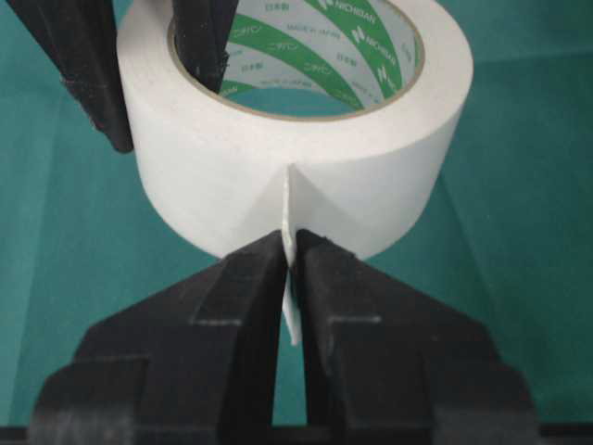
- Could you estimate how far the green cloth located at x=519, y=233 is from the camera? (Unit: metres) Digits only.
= 0.356
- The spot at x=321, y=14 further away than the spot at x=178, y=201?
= yes
